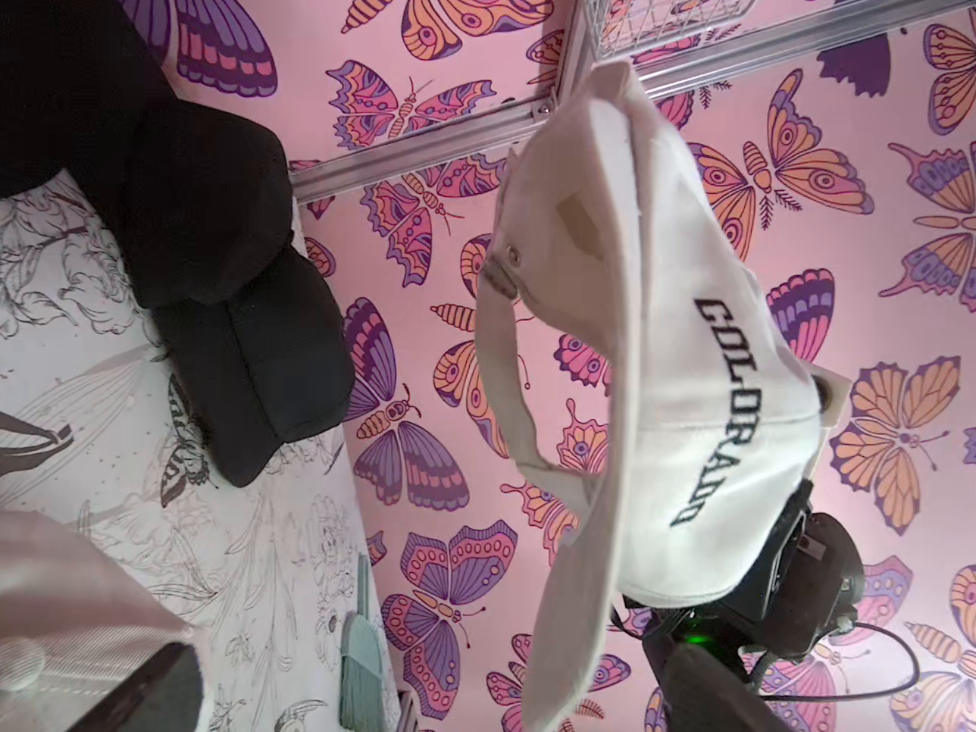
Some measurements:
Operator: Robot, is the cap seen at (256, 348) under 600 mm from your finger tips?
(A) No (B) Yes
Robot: B
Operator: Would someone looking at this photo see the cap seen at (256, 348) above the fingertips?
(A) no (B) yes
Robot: B
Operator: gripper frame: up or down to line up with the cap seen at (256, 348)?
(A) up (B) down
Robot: B
